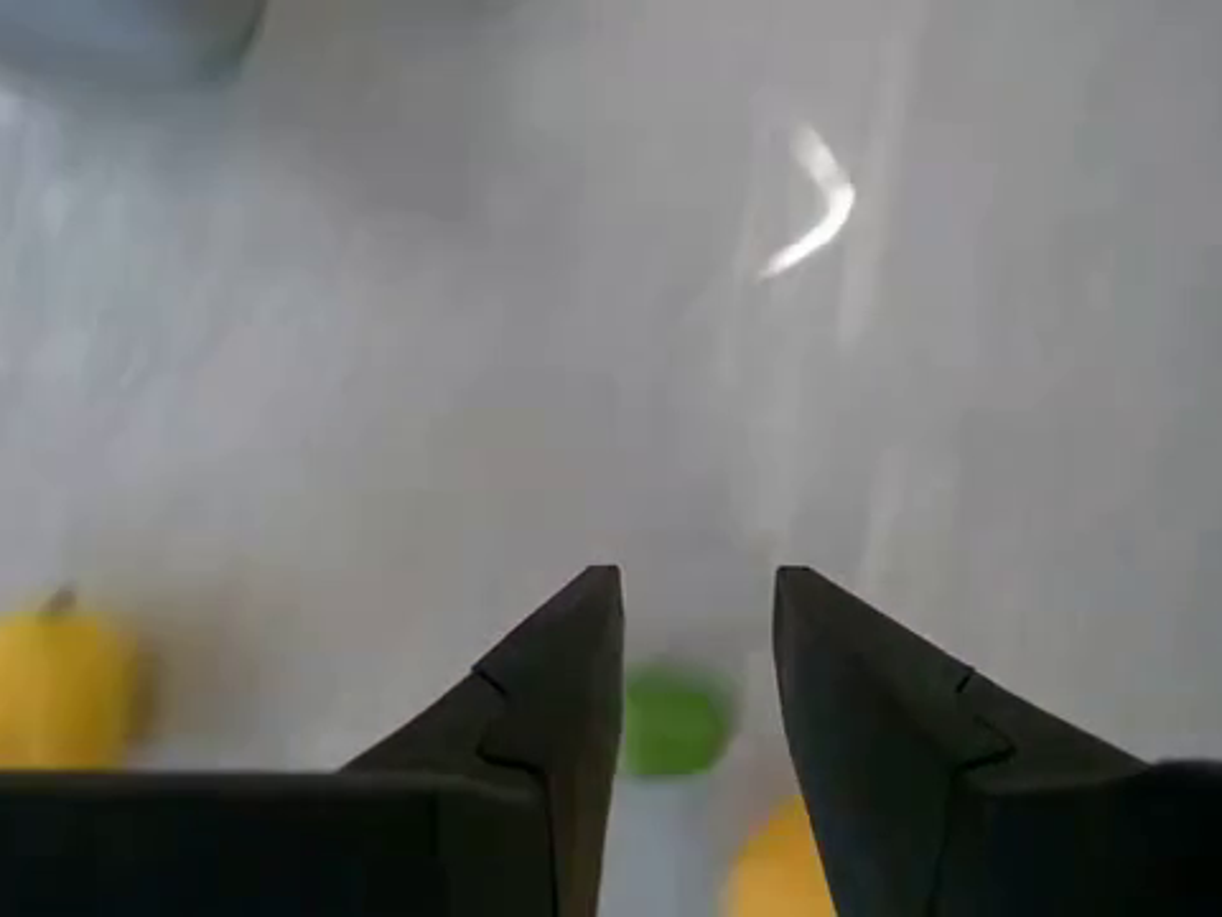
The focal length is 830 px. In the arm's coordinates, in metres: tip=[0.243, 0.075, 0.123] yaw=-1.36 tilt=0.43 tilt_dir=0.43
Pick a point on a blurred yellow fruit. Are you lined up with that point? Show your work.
Blurred yellow fruit: at (26, 694)
Where the gripper would land: (712, 564)
Error right in the image ≈ -0.173 m
Error up in the image ≈ -0.031 m
Image right, in the arm's axes = (cos(yaw), sin(yaw)) = (cos(-1.36), sin(-1.36)) = (0.209, -0.978)
Image up, in the arm's axes = (-sin(yaw), cos(yaw)) = (0.978, 0.209)
Move = error right · image right + error up · image up = -0.173 · (0.209, -0.978) + (-0.031) · (0.978, 0.209) = (-0.066, 0.163) m
Target = tip + move = (0.243, 0.075) + (-0.066, 0.163) = (0.177, 0.238) m
Length of the move = √((-0.066)² + 0.163²) = 0.176 m
Lined up (within 0.02 m)? 0.176 ≥ 0.02, so no
